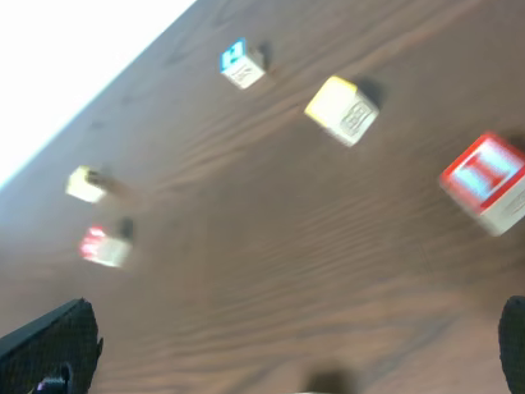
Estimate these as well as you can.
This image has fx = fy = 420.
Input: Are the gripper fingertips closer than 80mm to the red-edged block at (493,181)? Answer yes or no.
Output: No
